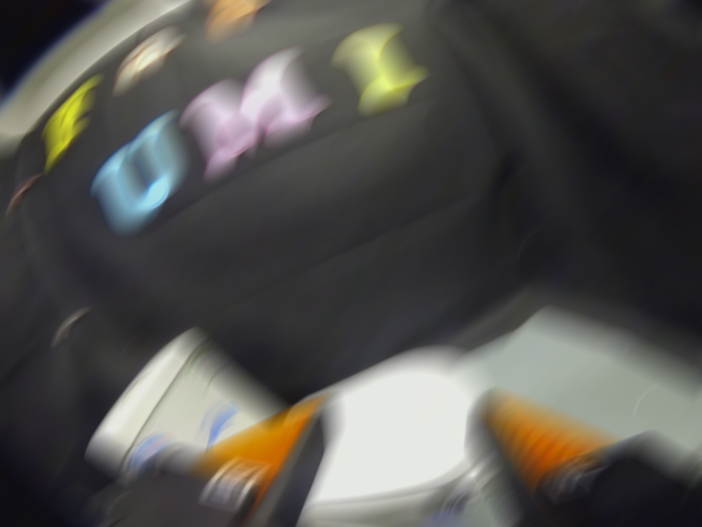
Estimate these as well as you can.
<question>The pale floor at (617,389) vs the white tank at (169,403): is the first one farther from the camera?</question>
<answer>yes</answer>
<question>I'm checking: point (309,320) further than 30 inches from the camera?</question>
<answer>yes</answer>
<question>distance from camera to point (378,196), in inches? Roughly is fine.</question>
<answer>~34 inches</answer>
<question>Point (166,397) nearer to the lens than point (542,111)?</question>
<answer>yes</answer>
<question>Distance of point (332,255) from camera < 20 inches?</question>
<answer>no</answer>
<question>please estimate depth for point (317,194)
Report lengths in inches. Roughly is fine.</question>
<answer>~34 inches</answer>
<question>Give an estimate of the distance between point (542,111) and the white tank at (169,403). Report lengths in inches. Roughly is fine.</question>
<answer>~46 inches</answer>
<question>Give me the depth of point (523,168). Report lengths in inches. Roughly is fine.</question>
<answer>~32 inches</answer>
